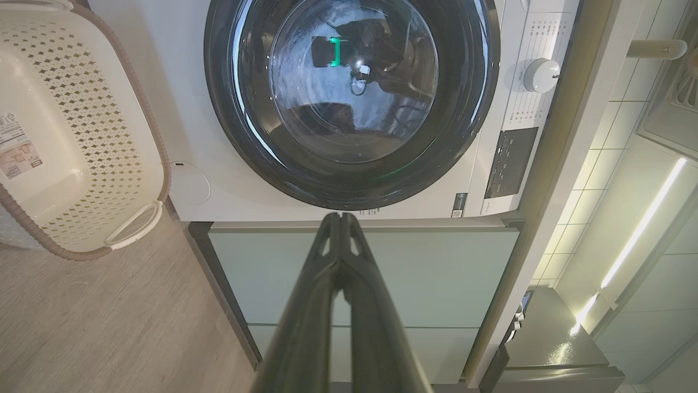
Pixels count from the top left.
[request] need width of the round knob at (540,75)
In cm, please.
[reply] About 6 centimetres.
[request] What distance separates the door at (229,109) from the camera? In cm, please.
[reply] Somewhere near 47 centimetres.
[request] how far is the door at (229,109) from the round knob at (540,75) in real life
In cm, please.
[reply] 54 centimetres
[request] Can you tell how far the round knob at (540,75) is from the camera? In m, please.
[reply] Maybe 0.44 metres.
